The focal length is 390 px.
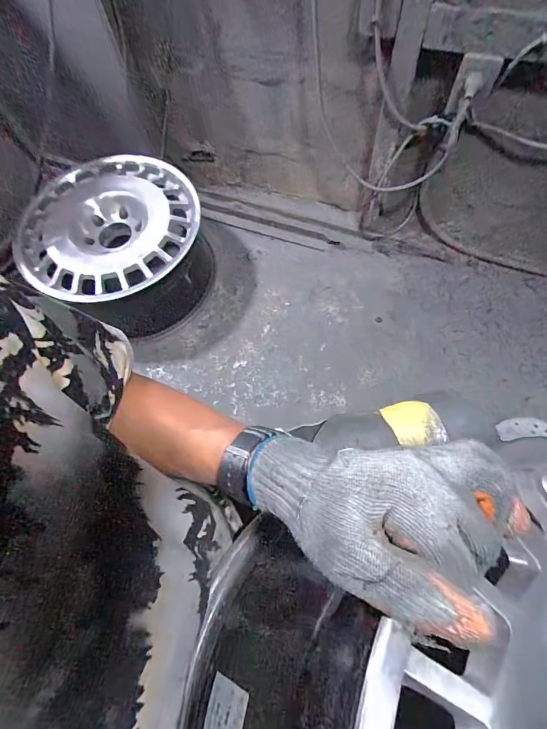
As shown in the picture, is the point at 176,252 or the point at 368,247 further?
the point at 368,247

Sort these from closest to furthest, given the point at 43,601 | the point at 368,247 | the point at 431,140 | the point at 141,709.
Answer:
the point at 43,601
the point at 141,709
the point at 431,140
the point at 368,247

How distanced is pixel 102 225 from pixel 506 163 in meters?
1.009

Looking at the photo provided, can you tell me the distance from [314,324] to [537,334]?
2.076 ft

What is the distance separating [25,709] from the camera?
0.179 m

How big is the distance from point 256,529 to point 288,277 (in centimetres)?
92.2

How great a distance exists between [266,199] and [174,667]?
48.73 inches

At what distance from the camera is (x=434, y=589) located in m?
0.176

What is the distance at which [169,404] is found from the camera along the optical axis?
0.346 m

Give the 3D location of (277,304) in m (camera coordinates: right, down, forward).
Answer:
(0.013, -0.184, 1.175)

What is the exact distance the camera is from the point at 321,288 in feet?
3.883

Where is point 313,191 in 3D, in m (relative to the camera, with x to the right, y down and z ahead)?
(0.129, -0.552, 1.232)

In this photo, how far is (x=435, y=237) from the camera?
1.144 metres

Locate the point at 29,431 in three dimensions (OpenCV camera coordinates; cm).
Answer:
(-12.9, 3.5, 20.3)

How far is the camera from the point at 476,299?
3.643 ft

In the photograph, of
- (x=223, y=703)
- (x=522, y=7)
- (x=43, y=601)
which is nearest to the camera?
(x=43, y=601)

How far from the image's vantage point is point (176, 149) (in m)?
1.230

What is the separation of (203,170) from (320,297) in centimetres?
58.5

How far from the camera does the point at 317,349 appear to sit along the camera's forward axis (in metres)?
1.105

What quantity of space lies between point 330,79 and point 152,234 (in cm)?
56.2

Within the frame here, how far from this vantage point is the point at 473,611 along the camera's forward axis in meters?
0.168

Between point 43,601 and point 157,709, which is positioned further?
point 157,709

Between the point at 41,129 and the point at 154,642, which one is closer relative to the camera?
the point at 154,642
